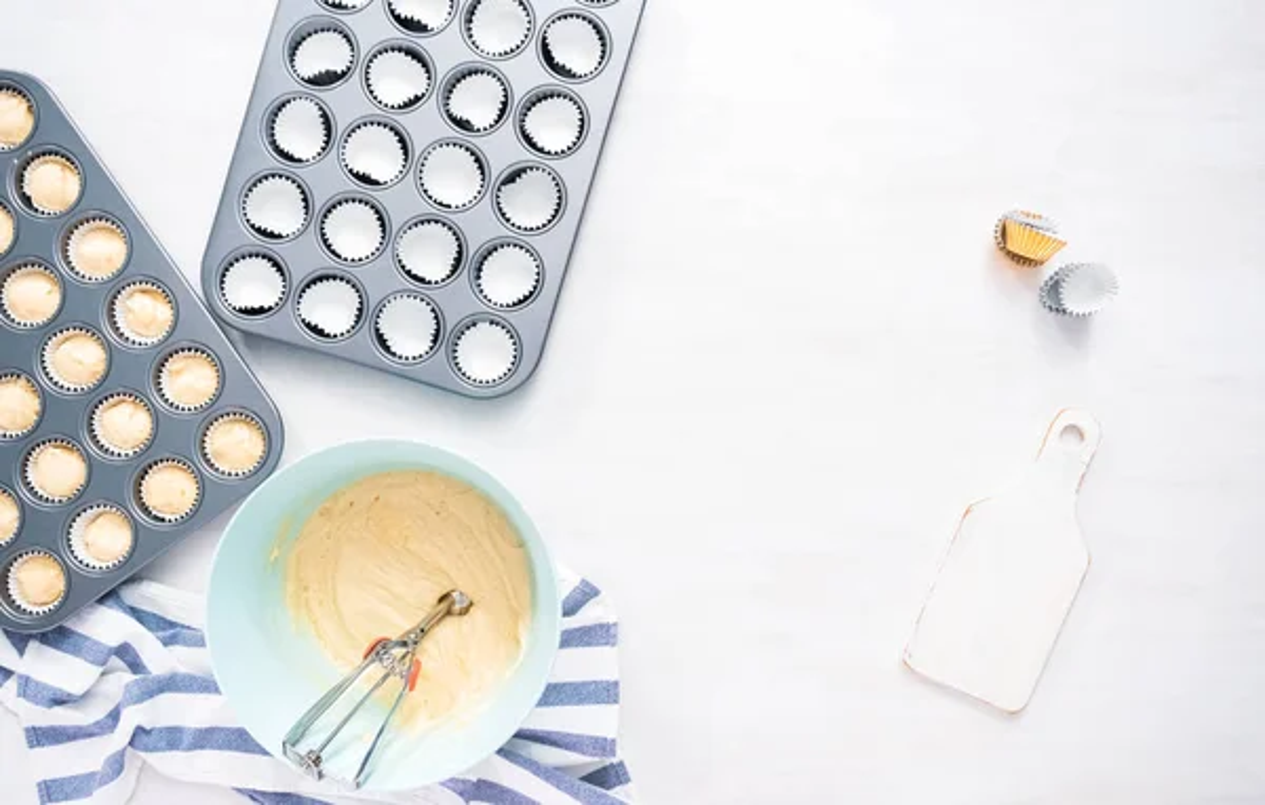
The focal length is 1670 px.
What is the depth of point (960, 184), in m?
1.193
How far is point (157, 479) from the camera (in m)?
1.163
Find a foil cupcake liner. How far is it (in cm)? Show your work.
Location: (1078, 289)
Endpoints: (1040, 298), (1118, 281)
Size in the image = √((1118 − 1040)² + (298 − 281)²) = 80 px
Real size ≈ 5.6 cm
Depth = focal length × real size ÷ size in the image = 1670 × 5.6 ÷ 80 = 116.9 cm
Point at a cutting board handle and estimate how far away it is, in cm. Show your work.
Location: (1069, 449)
Endpoints: (1057, 485), (1082, 411)
Size in the image = √((1082 − 1057)² + (485 − 411)²) = 78 px
Real size ≈ 5.6 cm
Depth = focal length × real size ÷ size in the image = 1670 × 5.6 ÷ 78 = 119.9 cm
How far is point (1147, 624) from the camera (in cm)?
121.4
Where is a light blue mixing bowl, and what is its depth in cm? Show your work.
Location: (296, 660)
Endpoints: (220, 546), (532, 707)
Size in the image = √((532 − 220)² + (707 − 546)²) = 351 px
Real size ≈ 22.4 cm
Depth = focal length × real size ÷ size in the image = 1670 × 22.4 ÷ 351 = 106.6 cm
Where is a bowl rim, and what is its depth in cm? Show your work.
Location: (481, 485)
Endpoints: (211, 561), (561, 616)
Size in the image = √((561 − 211)² + (616 − 561)²) = 354 px
Real size ≈ 22.1 cm
Depth = focal length × real size ÷ size in the image = 1670 × 22.1 ÷ 354 = 104.3 cm
